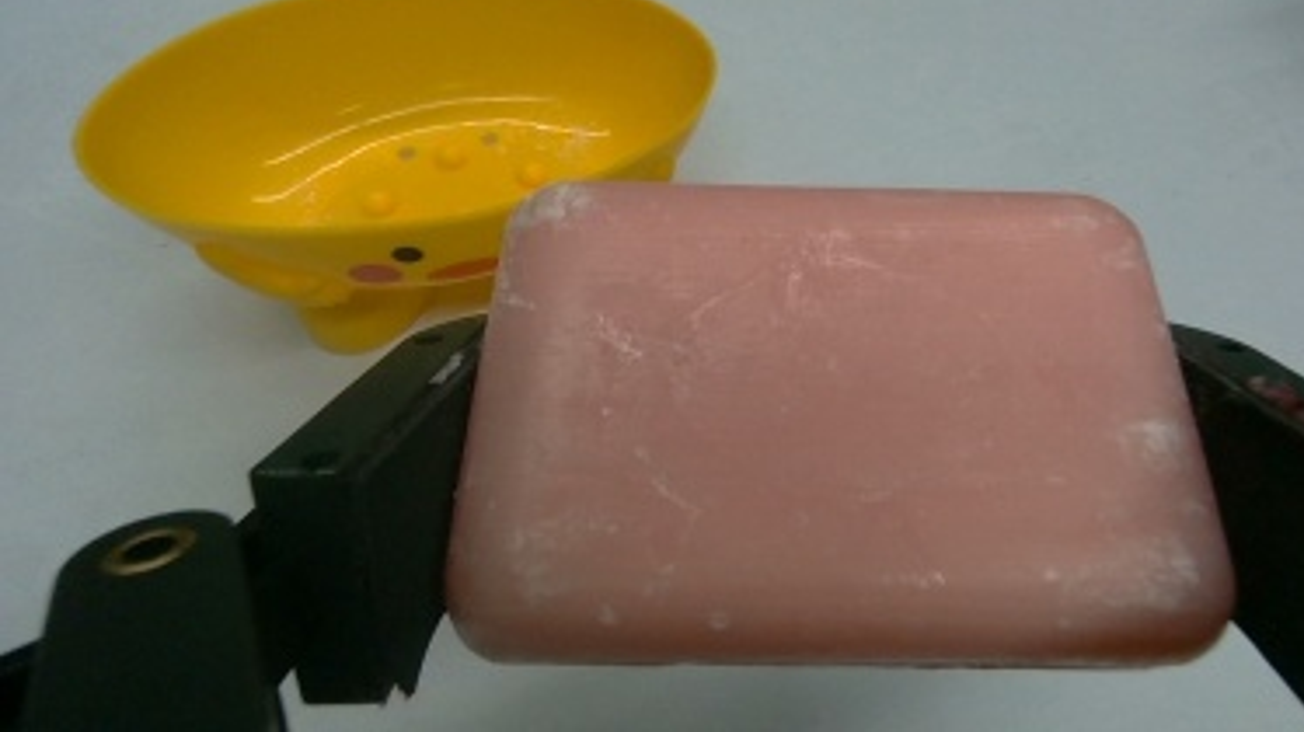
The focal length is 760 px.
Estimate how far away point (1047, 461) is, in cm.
7.2
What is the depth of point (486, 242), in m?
0.150
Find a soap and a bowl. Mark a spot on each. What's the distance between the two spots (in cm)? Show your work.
Soap: pixel (838, 427), depth ≈ 7.3 cm
Bowl: pixel (402, 141), depth ≈ 19.0 cm
Gap across the image ≈ 10.9 cm
Depth gap = 19.0 - 7.3 = 11.7 cm
Distance = √(gap across the image² + depth gap²) = √(10.9² + 11.7²) = 16.0 cm
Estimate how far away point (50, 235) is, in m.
0.194
